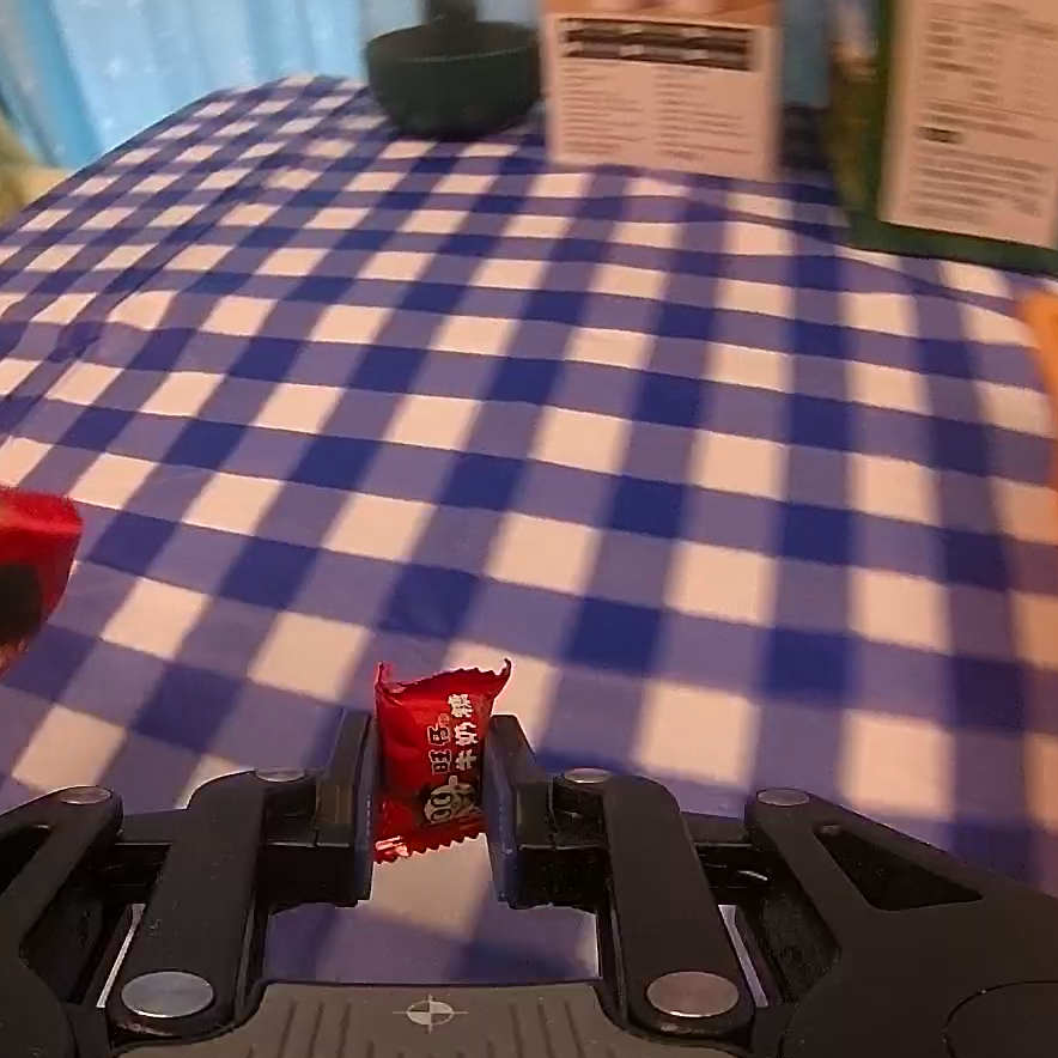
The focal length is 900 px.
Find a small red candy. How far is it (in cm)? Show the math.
Pixel: (433, 722)
Edges: (442, 673), (442, 846)
Size in pixels = 846 − 673 = 173 px
Real size ≈ 2.8 cm
Depth = focal length × real size ÷ size in pixels = 900 × 2.8 ÷ 173 = 14.6 cm
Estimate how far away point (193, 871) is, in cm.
7.4
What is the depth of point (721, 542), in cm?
26.9
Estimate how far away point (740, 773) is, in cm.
21.2
